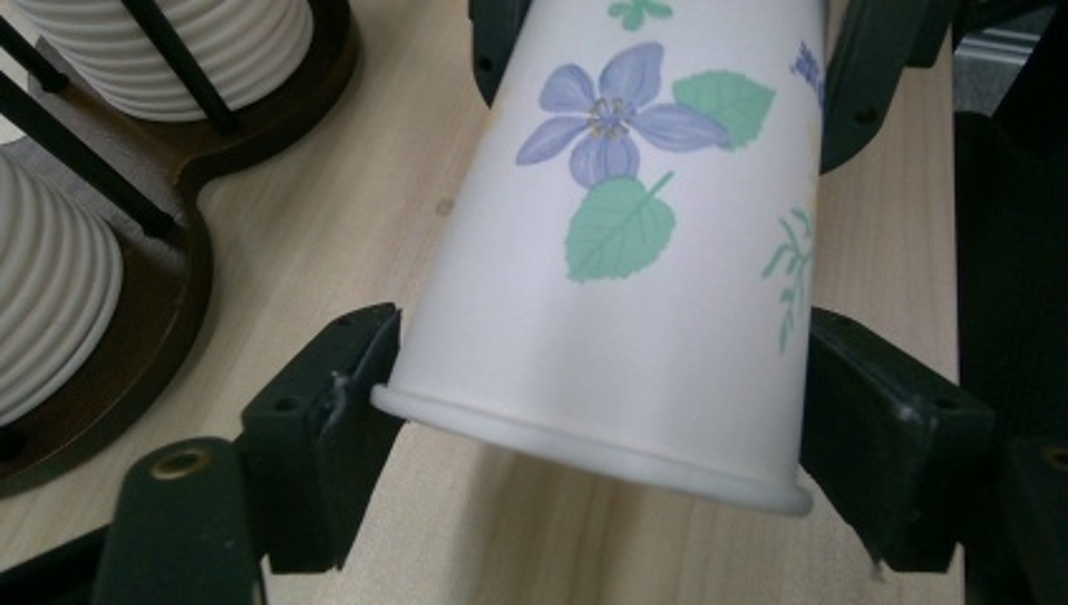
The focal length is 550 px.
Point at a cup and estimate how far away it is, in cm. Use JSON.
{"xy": [605, 346], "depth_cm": 5.4}
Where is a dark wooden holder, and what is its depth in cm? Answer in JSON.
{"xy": [167, 157], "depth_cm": 16.7}
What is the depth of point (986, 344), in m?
0.171
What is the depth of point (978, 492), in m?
0.060
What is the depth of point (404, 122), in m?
0.186
